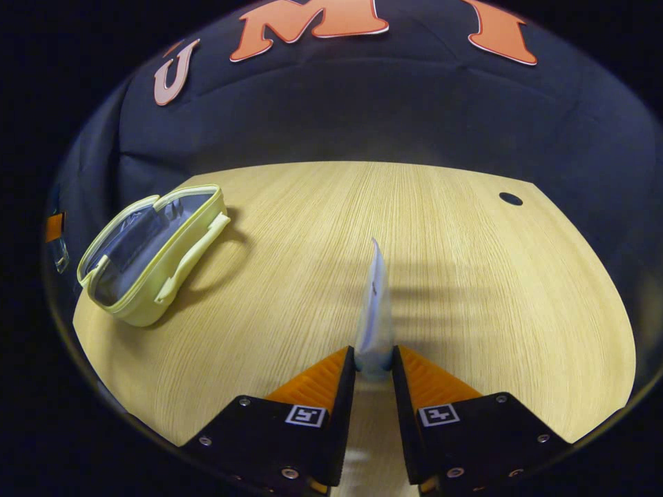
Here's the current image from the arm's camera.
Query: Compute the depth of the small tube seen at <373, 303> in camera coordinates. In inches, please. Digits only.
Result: 5.0
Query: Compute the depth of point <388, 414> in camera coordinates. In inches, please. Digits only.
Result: 4.8
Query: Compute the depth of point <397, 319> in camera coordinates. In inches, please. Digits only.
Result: 7.6
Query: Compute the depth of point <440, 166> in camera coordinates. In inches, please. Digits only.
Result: 17.7
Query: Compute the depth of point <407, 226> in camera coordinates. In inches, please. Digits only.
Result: 11.8
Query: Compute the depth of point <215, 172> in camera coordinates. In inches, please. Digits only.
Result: 25.0
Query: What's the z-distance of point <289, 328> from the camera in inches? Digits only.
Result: 8.0
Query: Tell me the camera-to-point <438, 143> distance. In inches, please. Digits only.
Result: 15.9
